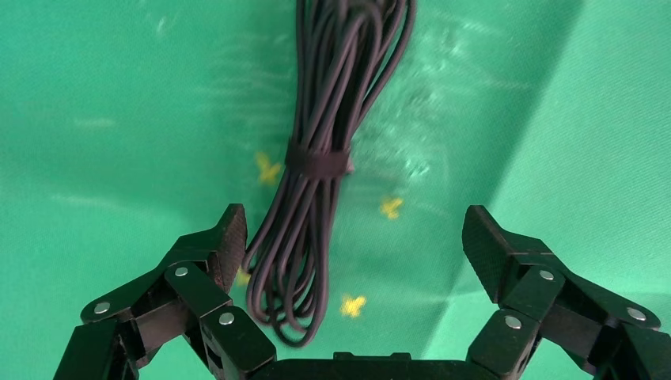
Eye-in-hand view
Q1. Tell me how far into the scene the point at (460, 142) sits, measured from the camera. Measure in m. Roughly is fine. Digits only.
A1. 0.15

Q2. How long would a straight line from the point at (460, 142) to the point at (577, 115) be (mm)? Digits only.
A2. 51

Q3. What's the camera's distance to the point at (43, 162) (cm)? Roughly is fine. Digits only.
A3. 15

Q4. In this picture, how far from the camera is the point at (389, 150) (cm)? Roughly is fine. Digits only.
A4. 15

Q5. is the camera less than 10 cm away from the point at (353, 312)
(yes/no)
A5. No.

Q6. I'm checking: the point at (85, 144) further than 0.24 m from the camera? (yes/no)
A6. No.

